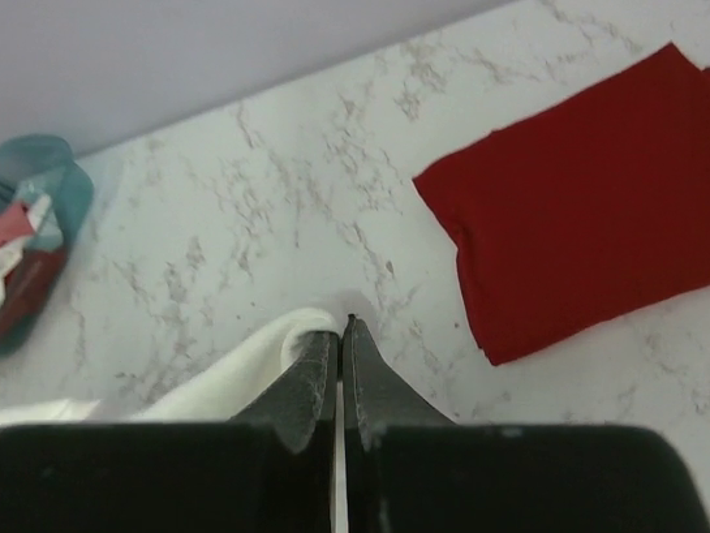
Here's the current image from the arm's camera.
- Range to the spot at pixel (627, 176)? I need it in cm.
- About 41.3 centimeters.
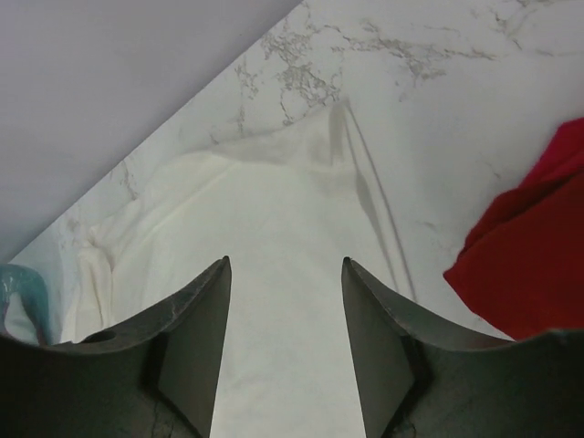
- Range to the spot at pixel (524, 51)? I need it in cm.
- About 20.6 centimeters.
